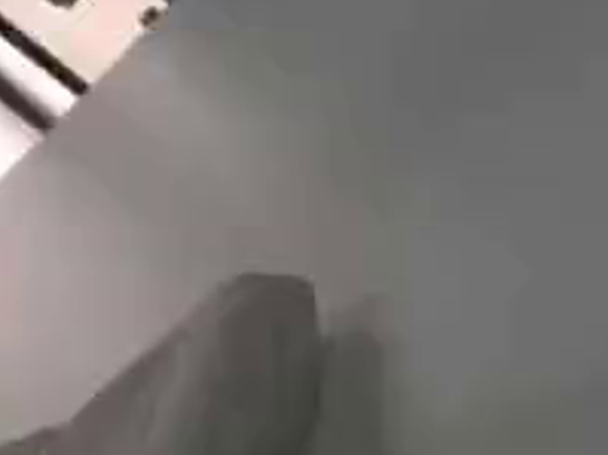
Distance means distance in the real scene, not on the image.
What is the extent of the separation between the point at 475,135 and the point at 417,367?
0.222ft

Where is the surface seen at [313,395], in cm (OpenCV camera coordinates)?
(0.2, 4.0, 24.1)

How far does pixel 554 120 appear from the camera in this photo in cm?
24.3

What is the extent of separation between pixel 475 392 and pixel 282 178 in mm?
142

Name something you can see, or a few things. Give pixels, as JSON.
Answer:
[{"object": "grey cloth", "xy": [166, 444]}]

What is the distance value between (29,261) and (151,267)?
0.493ft

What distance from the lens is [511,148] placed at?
0.249 meters

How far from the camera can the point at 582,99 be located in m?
0.240

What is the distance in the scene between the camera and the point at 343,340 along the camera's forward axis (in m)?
0.251

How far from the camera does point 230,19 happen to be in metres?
0.469

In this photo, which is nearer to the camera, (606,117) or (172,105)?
(606,117)

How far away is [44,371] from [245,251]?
12.7 centimetres

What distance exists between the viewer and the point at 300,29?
0.400m

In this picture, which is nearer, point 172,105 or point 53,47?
point 172,105

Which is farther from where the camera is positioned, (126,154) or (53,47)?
(53,47)

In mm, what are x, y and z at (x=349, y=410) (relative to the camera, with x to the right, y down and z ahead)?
(10, 42, 231)

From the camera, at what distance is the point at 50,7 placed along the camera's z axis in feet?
4.567

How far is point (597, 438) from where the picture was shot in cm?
17.9
